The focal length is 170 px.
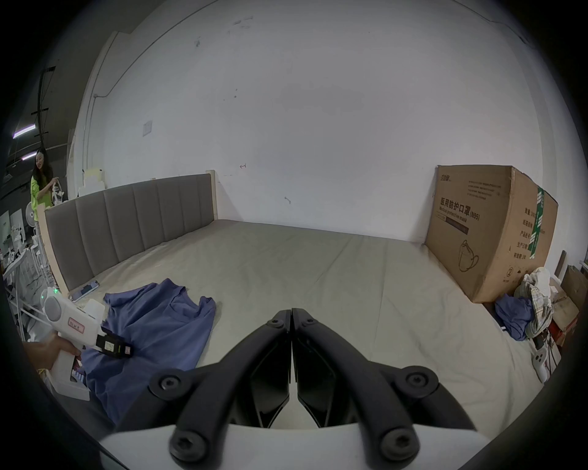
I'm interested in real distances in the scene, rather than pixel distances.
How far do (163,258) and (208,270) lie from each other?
0.277 metres

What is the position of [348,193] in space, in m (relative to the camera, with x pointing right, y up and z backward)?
(0.325, 0.254, -0.993)

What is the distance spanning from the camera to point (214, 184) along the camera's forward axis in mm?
1208

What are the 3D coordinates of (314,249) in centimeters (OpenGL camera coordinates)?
(9.2, -6.3, -80.3)

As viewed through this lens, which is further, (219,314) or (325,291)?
(325,291)

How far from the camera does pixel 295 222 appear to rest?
1.148 metres

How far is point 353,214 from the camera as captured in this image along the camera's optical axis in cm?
102.5

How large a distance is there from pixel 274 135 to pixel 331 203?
0.570m

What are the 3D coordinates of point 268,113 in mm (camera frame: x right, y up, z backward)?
(-166, 799, -949)

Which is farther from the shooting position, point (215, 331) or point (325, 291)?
point (325, 291)

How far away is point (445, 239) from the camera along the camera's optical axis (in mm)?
671

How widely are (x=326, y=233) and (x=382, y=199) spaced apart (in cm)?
40.0

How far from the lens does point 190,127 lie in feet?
3.693

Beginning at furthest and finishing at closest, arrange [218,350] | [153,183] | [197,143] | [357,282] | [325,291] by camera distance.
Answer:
[197,143], [153,183], [357,282], [325,291], [218,350]

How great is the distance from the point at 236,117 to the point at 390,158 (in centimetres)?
105.9

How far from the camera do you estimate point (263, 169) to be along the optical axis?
109.1cm

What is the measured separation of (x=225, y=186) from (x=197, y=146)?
454 millimetres

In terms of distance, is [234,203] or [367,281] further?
[234,203]

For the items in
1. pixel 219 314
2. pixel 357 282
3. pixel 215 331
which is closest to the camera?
pixel 215 331

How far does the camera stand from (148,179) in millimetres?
1443

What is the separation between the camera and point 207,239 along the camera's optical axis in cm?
86.9

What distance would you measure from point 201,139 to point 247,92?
528 mm

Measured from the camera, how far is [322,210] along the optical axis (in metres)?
1.075
